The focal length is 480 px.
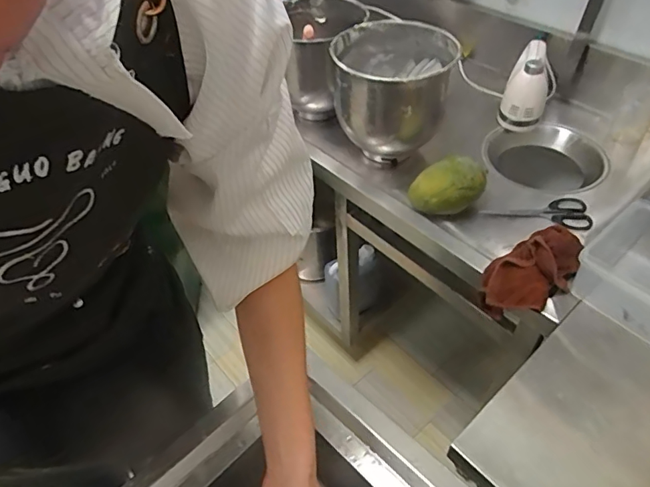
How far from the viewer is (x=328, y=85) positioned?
3.279ft

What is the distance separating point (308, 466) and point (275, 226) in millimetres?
245

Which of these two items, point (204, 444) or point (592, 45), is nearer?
point (204, 444)

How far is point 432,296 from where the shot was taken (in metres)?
1.62

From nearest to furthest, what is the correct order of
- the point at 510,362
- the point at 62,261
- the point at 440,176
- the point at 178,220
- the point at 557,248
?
the point at 62,261
the point at 178,220
the point at 557,248
the point at 440,176
the point at 510,362

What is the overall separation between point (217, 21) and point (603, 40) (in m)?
1.00

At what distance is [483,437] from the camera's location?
1.897 ft

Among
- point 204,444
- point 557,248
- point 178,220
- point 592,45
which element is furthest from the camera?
point 592,45

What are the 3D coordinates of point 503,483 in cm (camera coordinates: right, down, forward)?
(20.0, 26.9, 54.2)

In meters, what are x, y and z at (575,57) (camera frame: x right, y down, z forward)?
(0.526, -0.391, 1.013)

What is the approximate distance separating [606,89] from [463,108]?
12.02 inches

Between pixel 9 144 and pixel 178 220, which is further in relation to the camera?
pixel 178 220

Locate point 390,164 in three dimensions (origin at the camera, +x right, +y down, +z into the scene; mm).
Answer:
(132, -159, 977)

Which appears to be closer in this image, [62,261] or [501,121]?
[62,261]

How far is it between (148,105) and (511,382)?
57.7 cm

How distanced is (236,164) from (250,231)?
0.08 meters

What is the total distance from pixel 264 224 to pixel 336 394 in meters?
0.33

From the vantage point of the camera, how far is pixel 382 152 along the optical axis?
94.7 cm

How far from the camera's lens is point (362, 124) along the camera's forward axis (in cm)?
88.2

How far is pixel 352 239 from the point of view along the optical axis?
107.0 centimetres

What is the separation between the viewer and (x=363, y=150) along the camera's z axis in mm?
960

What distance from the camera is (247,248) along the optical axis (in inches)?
17.85

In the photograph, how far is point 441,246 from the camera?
0.81 metres
